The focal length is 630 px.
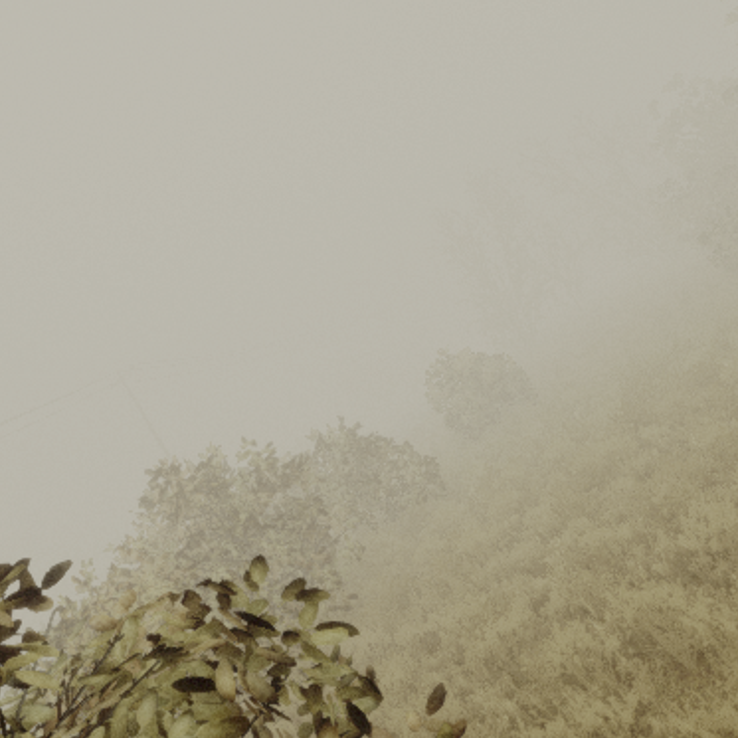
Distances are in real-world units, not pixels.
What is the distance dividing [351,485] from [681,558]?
8.90 metres

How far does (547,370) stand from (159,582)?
17797 millimetres

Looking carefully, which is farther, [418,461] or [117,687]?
[418,461]

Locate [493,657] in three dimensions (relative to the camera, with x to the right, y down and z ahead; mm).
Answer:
(1154, 2654, 6011)

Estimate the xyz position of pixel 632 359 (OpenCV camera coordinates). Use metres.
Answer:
(6.01, -0.26, 14.49)

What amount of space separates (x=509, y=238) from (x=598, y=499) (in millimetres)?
30033

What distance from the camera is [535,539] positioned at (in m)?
8.93

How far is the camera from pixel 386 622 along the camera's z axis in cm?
868

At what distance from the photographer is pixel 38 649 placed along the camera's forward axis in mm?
2264

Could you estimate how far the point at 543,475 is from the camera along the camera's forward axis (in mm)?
11294

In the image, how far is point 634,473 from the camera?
344 inches

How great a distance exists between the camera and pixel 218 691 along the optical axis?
2.40 m

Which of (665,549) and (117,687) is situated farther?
(665,549)

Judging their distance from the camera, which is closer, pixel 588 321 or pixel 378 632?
pixel 378 632

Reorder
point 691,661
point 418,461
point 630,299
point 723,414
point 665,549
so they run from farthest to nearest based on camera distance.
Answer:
1. point 630,299
2. point 418,461
3. point 723,414
4. point 665,549
5. point 691,661

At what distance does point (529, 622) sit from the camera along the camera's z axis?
6176 millimetres

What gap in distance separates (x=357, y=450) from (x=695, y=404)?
6803 millimetres

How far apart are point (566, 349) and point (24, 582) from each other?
87.8ft

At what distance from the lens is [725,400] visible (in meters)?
8.81

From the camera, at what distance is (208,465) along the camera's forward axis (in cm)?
1052

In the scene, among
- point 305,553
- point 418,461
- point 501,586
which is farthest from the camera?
point 418,461

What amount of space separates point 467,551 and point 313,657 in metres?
6.72

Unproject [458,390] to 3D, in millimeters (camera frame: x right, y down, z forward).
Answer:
(2679, 613, 19065)
